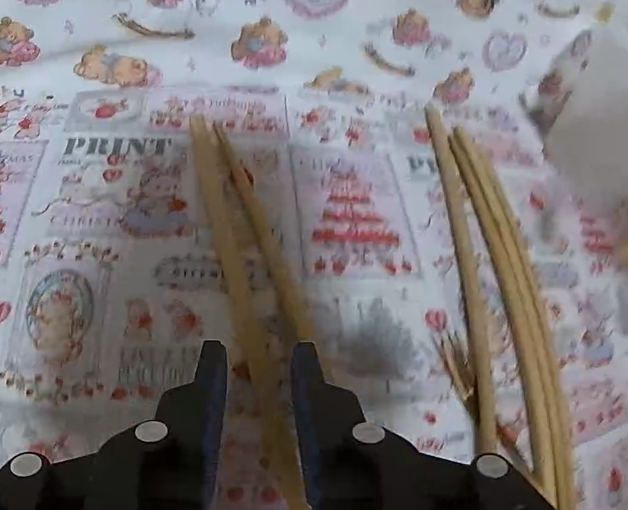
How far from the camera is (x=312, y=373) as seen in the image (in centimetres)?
10.4

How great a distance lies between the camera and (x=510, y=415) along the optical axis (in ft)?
0.50

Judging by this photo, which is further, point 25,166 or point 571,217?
point 571,217

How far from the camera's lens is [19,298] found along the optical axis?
0.13 metres

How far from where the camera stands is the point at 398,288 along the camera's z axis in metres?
0.17

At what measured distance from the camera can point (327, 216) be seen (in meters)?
0.18

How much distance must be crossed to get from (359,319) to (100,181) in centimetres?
12.6

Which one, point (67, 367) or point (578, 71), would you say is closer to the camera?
point (67, 367)

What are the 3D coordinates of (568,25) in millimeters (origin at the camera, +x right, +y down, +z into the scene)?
(178, -149, 206)

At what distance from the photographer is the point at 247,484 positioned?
0.387ft

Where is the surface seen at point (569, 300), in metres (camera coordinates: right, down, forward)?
(0.141, 0.025, 0.193)

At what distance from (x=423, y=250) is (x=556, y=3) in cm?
18.7

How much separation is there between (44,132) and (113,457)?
17.7 centimetres

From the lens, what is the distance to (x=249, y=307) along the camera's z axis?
0.495 ft

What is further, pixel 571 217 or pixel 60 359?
pixel 571 217

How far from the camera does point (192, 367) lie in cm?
13.4

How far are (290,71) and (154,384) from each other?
0.18 metres
